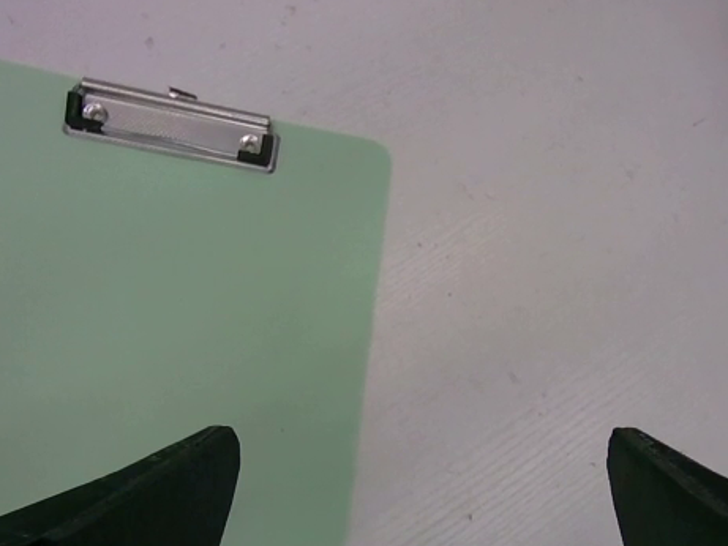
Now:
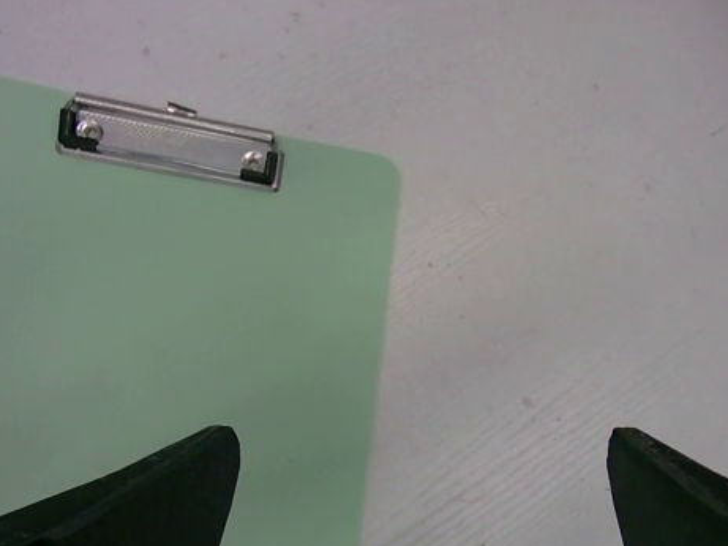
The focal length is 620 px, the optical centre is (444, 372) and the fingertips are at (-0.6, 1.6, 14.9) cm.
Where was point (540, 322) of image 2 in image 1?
[527, 301]
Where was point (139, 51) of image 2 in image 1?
[143, 40]
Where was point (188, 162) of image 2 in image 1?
[188, 144]
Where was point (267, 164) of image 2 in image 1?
[263, 147]
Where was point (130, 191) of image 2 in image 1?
[132, 171]
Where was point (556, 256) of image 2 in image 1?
[542, 238]
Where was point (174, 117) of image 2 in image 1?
[175, 102]
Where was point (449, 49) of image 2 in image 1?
[438, 42]
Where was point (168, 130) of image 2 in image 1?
[169, 114]
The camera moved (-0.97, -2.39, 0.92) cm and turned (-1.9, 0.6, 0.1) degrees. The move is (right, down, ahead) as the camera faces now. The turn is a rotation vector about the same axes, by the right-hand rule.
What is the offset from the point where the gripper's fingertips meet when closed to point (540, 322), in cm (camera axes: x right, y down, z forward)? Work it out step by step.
In image 1: (527, 301)
Lens distortion: small
Corrected for the turn = (527, 301) rotated by (1.9, -0.6, -0.1) degrees = (521, 280)
Disparity in y = 280 - 322 = -42 px
Pixels from centre = 280 - 372 = -92 px
Depth = (focal length * move down - pixels from centre * move ahead) / disparity = (620 * (-2.39) - (-92) * 0.92) / (-42) = (-1481.8 - (-84.64)) / (-42) = -1397.16 / (-42) = 33.3 cm
Right of the camera = (x - centre x) * depth / focal length = (540 - 444) * 33.3 / 620 = 5.2 cm
Down from the camera = (y - centre y) * depth / focal length = (322 - 372) * 33.3 / 620 = -2.7 cm
Offset = (right, down, depth) - fingertips = (5.2, -2.7, 33.3) - (-0.6, 1.6, 14.9) = (5.8, -4.3, 18.4) cm
Would the fingertips close on that exact spot? no
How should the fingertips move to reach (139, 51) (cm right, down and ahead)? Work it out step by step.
In image 1: (143, 40)
Lens distortion: small
Corrected for the turn = (143, 40) rotated by (1.9, -0.6, -0.1) degrees = (129, 12)
Disparity in y = 12 - 51 = -39 px
Pixels from centre = 12 - 372 = -360 px
Depth = (focal length * move down - pixels from centre * move ahead) / disparity = (620 * (-2.39) - (-360) * 0.92) / (-39) = (-1481.8 - (-331.2)) / (-39) = -1150.6 / (-39) = 29.5 cm
Right of the camera ~ -14.8 cm
Down from the camera ~ -15.6 cm
Offset = (right, down, depth) - fingertips = (-14.8, -15.6, 29.5) - (-0.6, 1.6, 14.9) = (-14.2, -17.2, 14.6) cm
Would the fingertips close on that exact spot? no
